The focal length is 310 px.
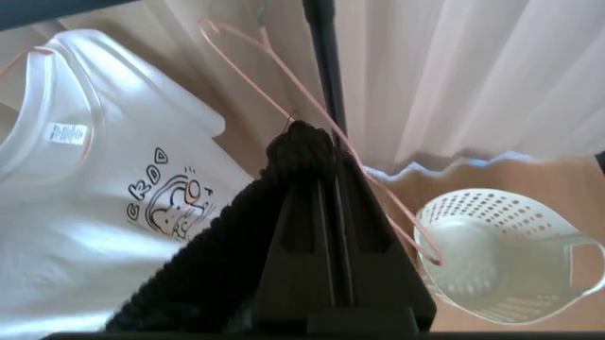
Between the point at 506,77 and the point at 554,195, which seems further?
the point at 554,195

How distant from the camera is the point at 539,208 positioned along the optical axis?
0.904m

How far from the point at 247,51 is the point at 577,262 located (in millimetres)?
1037

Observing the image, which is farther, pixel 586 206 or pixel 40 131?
pixel 586 206

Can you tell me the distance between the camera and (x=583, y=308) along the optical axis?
104.5cm

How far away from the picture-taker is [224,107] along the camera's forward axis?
2.345ft

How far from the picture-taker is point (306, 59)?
640 millimetres

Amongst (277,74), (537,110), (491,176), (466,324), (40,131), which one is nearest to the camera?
(40,131)

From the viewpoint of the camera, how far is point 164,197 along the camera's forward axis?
0.562 meters

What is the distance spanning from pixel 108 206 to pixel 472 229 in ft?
3.944

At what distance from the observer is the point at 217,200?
2.234 ft

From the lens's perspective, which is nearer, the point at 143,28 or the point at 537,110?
the point at 143,28

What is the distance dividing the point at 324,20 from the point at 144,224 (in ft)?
1.633

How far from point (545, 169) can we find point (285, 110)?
1.138m

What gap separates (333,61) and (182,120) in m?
0.330

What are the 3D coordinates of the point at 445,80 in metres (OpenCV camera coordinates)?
(0.355, -0.215, 0.745)

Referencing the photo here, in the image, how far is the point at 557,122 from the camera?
3.211 feet

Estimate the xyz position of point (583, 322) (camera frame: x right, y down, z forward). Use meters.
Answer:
(0.956, 0.516, 1.027)

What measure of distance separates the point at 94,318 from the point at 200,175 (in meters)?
0.290

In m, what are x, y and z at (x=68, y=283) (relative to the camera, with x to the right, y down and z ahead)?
(-0.349, 0.174, 0.463)

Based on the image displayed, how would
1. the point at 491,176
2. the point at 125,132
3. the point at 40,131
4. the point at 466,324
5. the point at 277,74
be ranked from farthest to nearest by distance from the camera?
1. the point at 491,176
2. the point at 466,324
3. the point at 277,74
4. the point at 125,132
5. the point at 40,131

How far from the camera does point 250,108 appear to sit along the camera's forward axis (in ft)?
2.479

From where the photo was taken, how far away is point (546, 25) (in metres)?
0.594
